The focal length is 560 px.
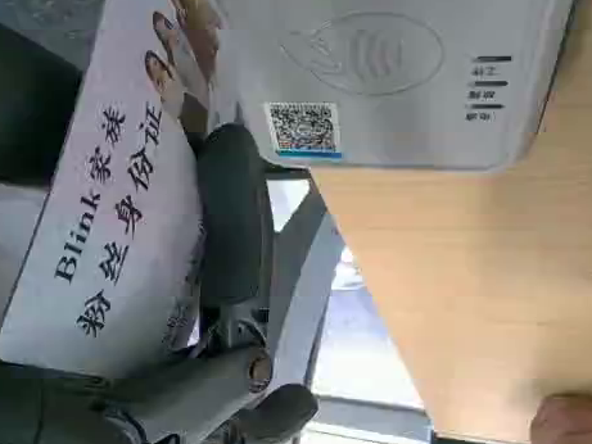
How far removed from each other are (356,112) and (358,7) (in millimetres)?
35

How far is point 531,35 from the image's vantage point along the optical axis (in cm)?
13.5

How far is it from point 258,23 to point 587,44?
3.77 inches

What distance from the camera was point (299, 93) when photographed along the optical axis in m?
0.16

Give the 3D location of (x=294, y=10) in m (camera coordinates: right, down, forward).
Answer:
(-0.001, -0.051, 0.139)

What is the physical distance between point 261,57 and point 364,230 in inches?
5.48

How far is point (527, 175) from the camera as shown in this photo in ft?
0.74

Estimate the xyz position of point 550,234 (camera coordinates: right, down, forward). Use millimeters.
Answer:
(108, 6, 257)

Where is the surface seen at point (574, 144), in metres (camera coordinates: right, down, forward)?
(0.094, -0.026, 0.207)

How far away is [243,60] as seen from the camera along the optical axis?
0.507 feet

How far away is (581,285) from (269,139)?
0.19 m

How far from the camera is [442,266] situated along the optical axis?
294mm

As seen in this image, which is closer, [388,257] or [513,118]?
[513,118]

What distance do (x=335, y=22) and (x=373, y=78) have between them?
0.066 feet

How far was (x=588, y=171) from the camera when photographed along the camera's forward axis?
21.8 cm

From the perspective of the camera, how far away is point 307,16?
0.458 ft

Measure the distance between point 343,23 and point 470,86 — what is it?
0.04 metres

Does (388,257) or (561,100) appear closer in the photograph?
(561,100)

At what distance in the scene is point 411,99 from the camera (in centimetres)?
15.8

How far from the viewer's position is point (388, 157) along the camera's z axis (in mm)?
178
